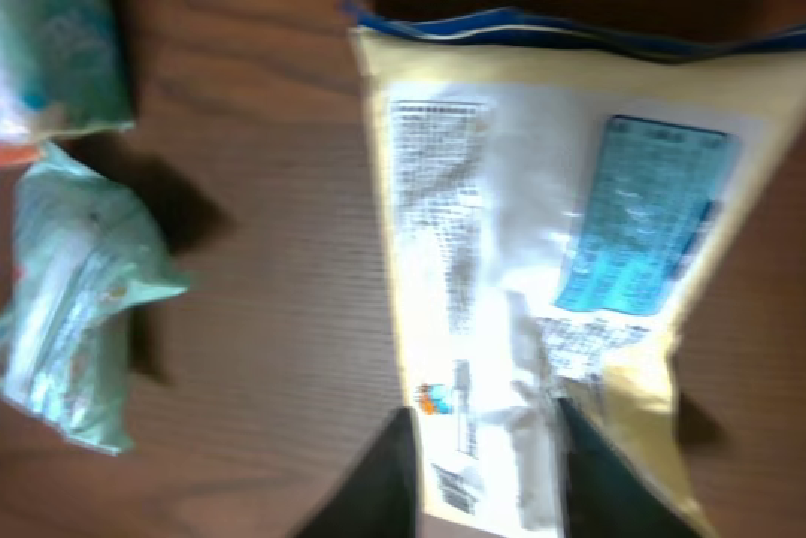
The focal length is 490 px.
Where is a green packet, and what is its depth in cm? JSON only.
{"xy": [93, 262], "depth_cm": 16.8}
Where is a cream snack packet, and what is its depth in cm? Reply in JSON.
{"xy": [576, 159], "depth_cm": 15.7}
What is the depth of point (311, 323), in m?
0.214
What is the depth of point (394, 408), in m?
0.227
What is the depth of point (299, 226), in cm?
19.6
